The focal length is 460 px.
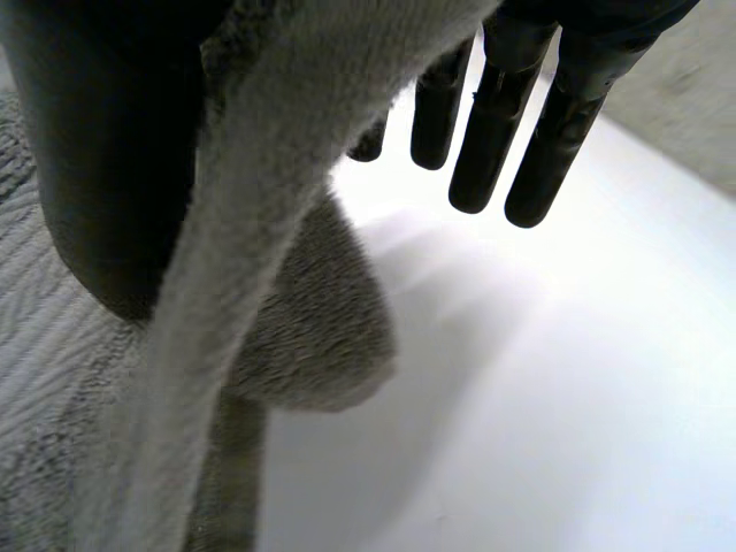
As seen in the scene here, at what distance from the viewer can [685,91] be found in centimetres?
50.5

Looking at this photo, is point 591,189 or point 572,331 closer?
point 572,331

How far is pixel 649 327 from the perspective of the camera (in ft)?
1.166

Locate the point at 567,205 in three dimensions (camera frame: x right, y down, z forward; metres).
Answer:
(0.189, -0.062, 0.420)

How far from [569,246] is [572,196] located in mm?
68

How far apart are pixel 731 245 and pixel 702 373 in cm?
18.2

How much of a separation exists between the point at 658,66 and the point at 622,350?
37.3 cm

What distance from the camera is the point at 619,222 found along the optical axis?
1.392 ft

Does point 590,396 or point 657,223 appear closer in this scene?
point 590,396

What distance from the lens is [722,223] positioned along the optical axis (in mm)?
465

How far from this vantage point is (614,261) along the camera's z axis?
15.40 inches

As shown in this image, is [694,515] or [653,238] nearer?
[694,515]

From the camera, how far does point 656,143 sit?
1.774 feet

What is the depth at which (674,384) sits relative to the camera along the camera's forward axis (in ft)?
1.078

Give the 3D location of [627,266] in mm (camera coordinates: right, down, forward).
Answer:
(229, -5, 392)

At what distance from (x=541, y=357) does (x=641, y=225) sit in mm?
209

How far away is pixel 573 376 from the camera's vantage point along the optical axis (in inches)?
12.27

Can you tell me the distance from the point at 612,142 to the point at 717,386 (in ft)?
0.952

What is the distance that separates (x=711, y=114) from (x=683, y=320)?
28.0cm

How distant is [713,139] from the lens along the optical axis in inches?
19.86

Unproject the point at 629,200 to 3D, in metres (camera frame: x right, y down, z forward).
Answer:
(0.265, -0.071, 0.448)
